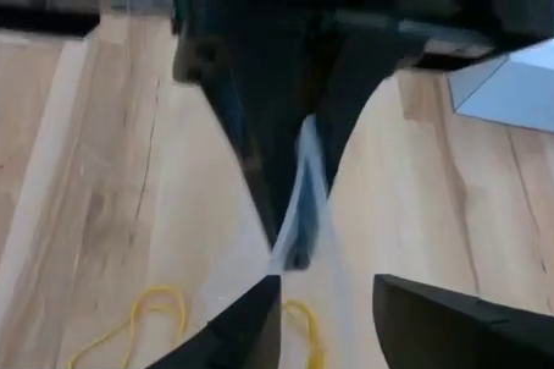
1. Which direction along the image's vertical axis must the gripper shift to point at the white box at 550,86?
Up, in its own frame.
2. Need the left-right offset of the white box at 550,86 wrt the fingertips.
241 mm right.
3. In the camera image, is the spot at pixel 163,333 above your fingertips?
No.
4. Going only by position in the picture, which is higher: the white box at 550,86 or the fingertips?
The white box at 550,86 is higher in the picture.
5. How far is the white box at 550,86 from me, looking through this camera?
377 mm or so.
